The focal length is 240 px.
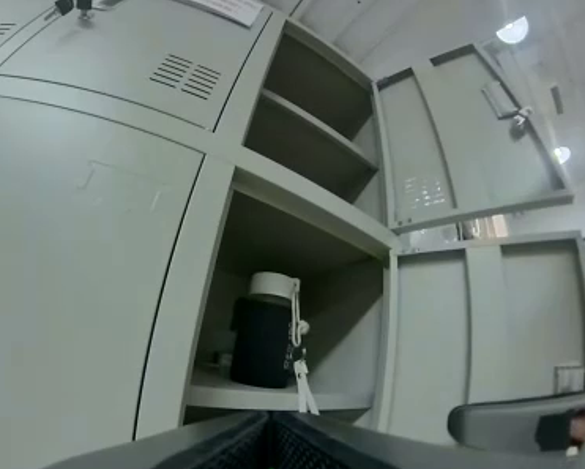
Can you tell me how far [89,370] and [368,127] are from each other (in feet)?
2.218

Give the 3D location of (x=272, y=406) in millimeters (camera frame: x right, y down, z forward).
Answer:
(-19, 184, 212)

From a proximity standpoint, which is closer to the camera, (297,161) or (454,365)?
(454,365)

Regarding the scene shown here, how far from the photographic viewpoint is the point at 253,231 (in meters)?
0.378

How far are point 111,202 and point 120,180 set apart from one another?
0.021 meters

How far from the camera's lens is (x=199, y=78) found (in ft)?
0.816

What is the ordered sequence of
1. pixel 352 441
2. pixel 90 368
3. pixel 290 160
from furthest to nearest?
pixel 290 160 > pixel 90 368 > pixel 352 441

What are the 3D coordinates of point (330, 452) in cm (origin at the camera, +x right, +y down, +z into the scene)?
(1.5, 6.9, 5.7)

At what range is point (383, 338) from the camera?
0.949ft

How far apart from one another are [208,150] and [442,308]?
1.049 feet

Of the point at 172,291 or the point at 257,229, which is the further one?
the point at 257,229

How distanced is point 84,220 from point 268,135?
374 millimetres

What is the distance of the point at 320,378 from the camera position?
1.318 ft

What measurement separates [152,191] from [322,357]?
1.354 ft

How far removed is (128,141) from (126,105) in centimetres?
4.6

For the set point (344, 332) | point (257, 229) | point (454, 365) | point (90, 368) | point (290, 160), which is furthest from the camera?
point (290, 160)

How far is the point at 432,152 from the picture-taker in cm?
37.6

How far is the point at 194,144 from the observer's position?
21.3 cm

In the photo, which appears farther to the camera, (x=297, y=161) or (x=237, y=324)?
(x=297, y=161)

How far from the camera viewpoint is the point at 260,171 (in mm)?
244

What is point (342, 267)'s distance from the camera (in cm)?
47.4

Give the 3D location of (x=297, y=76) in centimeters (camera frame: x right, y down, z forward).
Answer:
(1.7, -37.2, 53.8)

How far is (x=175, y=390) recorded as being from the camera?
0.130 meters
